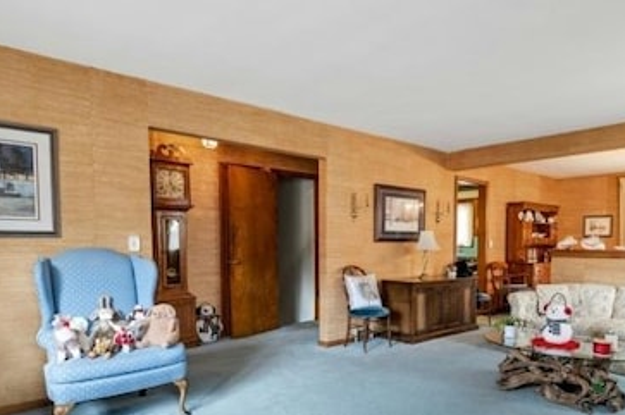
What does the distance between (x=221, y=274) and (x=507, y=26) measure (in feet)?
14.5

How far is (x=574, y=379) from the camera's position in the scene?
320 cm

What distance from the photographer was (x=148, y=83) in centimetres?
426

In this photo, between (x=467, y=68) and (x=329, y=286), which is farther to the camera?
(x=329, y=286)

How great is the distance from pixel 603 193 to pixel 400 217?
4835 mm

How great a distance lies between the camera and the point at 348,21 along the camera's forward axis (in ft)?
9.71

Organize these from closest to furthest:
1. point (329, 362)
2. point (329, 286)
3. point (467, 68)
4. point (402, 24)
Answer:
point (402, 24) → point (467, 68) → point (329, 362) → point (329, 286)

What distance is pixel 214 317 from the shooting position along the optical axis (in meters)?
5.80

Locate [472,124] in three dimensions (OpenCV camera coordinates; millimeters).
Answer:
(1841, -910, 5199)

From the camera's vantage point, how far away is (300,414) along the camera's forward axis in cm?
318

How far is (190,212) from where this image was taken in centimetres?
589

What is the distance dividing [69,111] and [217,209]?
244 centimetres

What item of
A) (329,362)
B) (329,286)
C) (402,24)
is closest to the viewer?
(402,24)

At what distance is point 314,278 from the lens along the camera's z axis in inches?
280

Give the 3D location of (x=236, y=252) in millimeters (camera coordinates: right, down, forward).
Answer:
(-926, 611, 6046)

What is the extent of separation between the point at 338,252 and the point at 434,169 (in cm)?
218

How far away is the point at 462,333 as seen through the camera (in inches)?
234

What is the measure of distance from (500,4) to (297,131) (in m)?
2.84

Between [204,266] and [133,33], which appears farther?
[204,266]

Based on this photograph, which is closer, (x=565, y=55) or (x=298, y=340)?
(x=565, y=55)

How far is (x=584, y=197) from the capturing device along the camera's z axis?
8.57 meters

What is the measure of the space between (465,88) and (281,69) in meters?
1.57

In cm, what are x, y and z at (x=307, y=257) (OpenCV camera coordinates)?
(-4, 81, 714)
